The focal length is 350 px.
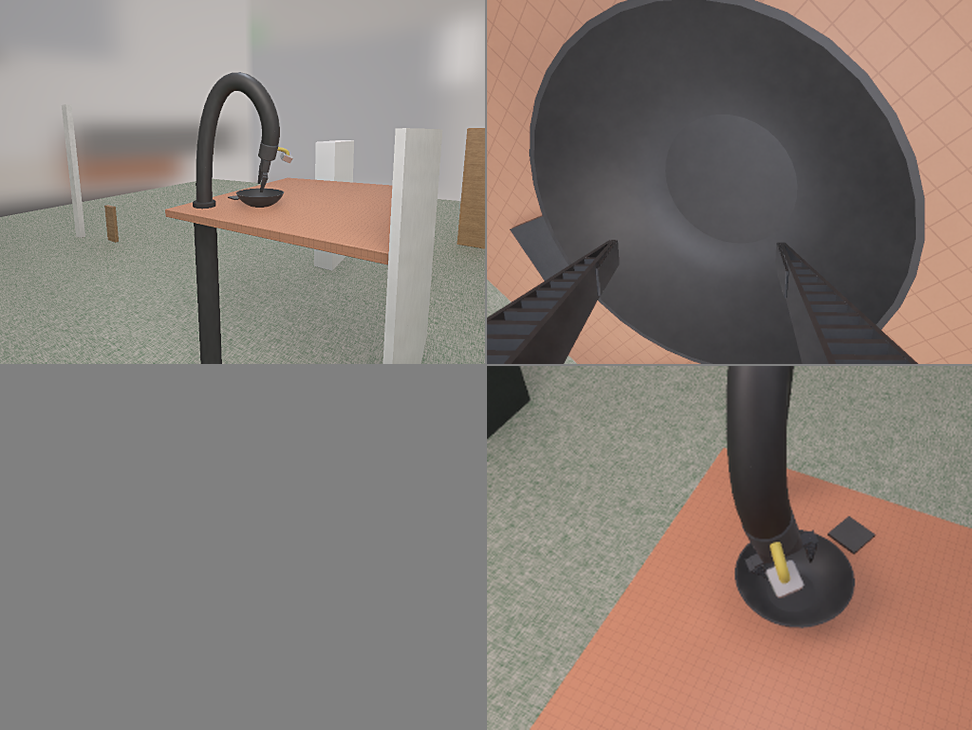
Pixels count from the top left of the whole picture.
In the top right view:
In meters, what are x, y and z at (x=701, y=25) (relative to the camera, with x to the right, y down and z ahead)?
(-0.011, -0.062, 0.141)

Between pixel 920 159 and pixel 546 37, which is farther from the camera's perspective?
pixel 546 37

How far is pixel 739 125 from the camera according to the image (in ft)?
0.603

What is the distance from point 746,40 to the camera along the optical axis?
14.3cm

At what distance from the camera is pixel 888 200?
14.3 cm

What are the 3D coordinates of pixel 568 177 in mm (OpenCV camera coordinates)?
(-89, -2, 195)

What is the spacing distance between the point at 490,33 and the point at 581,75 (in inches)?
4.18

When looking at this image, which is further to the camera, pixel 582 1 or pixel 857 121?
pixel 582 1

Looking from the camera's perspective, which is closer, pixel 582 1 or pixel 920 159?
pixel 920 159

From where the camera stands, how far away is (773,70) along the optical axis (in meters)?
0.153

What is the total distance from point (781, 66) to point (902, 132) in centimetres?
5.6

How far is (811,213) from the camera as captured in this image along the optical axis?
7.40 inches

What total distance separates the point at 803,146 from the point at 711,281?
0.336ft

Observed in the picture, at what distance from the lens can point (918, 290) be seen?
0.190 meters

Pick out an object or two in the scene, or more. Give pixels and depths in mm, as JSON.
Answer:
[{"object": "tile", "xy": [540, 247], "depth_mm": 276}, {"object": "bowl", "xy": [724, 172], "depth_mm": 198}]

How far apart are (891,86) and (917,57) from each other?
0.048 feet

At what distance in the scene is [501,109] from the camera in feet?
0.791

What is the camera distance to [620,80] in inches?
6.81
